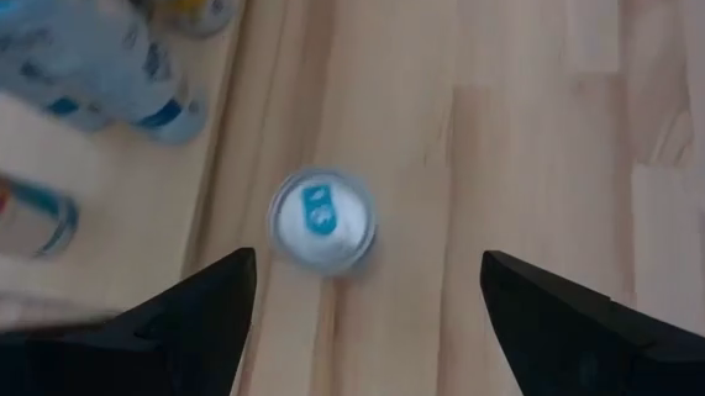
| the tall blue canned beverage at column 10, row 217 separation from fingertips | 25 cm |
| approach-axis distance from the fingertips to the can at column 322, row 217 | 8 cm |
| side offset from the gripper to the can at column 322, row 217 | left by 2 cm |
